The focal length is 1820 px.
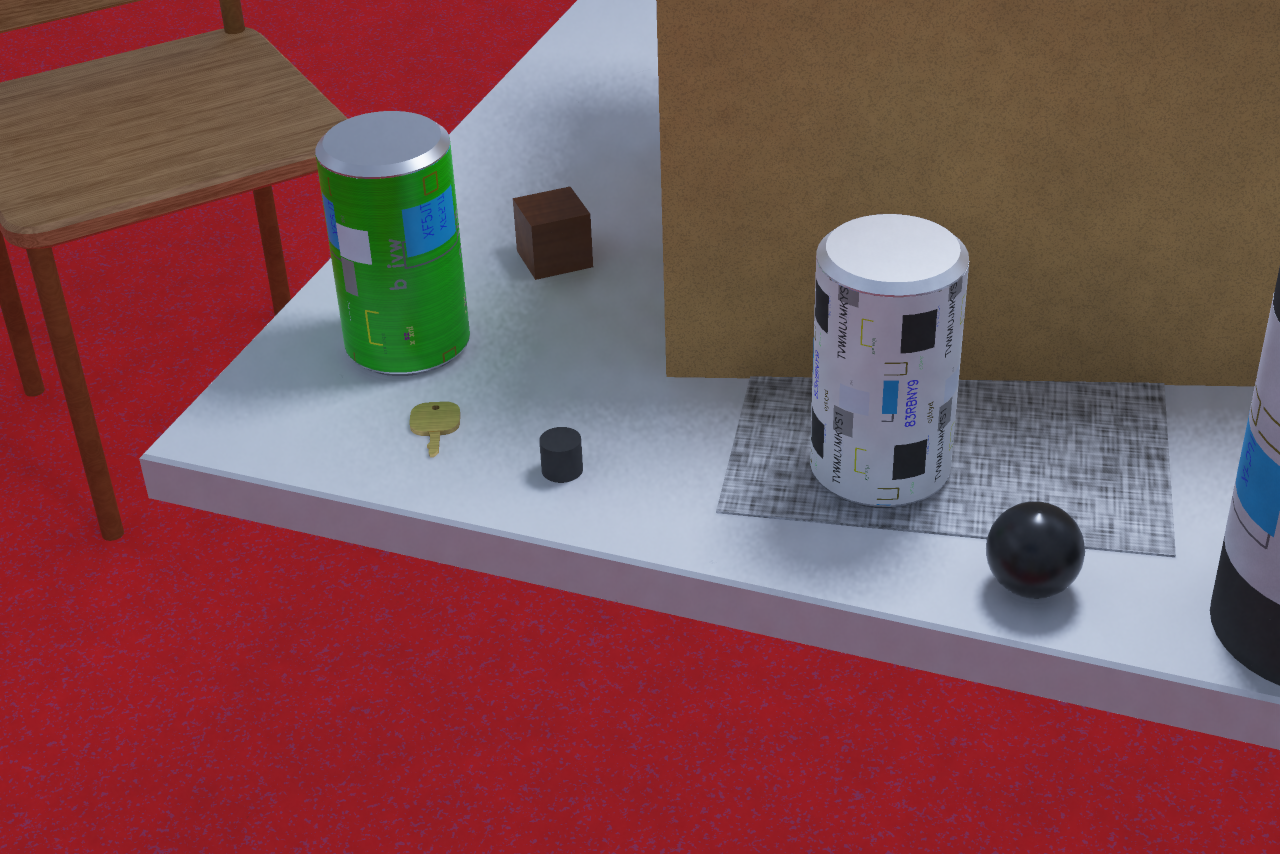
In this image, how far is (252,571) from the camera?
89.78 inches

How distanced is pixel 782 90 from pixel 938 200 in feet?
0.307

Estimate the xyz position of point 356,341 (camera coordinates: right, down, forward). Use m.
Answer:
(-0.145, -0.044, 0.935)

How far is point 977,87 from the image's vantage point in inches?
32.57

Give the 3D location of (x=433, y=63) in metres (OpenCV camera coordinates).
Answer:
(-0.393, -0.692, 3.469)

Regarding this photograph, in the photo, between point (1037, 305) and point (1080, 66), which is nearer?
point (1080, 66)

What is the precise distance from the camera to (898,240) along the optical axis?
79.6 centimetres

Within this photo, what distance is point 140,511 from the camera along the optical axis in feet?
7.826

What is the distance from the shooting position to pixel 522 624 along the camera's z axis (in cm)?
218.6

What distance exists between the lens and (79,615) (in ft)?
7.295

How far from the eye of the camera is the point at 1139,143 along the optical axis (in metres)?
0.838

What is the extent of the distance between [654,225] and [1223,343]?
0.331 meters

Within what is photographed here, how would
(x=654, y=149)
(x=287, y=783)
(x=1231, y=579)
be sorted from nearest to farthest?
(x=1231, y=579)
(x=654, y=149)
(x=287, y=783)

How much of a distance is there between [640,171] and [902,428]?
36.1 cm

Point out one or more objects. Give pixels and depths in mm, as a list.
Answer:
- cube (553,232): 1002 mm
- key (434,422): 903 mm

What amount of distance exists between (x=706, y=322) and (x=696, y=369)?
29 millimetres

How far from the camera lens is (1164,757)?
198.2 cm

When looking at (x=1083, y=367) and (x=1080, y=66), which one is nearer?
(x=1080, y=66)
